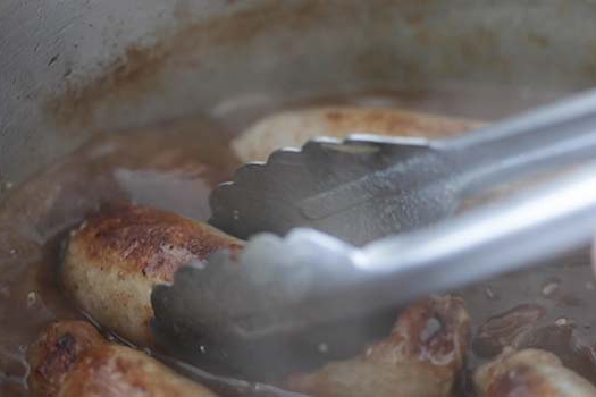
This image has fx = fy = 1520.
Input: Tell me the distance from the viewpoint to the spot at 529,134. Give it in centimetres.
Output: 39.6 cm.
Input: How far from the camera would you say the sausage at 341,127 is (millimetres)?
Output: 514 mm.
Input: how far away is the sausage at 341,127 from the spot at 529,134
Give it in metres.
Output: 0.125 m.
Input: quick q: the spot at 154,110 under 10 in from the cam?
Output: No.
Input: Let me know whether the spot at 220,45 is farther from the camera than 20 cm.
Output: Yes.
